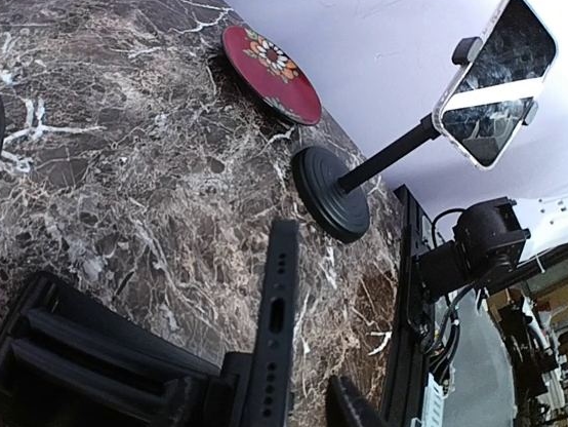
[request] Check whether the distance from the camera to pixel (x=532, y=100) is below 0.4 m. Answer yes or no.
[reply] Yes.
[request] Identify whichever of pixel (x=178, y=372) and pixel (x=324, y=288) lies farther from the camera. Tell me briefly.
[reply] Pixel (x=324, y=288) lies farther out.
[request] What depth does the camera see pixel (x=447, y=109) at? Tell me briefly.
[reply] 0.243 m.
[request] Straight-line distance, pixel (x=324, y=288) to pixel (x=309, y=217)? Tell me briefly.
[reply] About 0.071 m.
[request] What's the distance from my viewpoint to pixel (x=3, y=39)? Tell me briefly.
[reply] Its depth is about 0.166 m.
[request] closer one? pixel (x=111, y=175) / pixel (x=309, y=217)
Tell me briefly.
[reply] Pixel (x=111, y=175) is the nearer one.
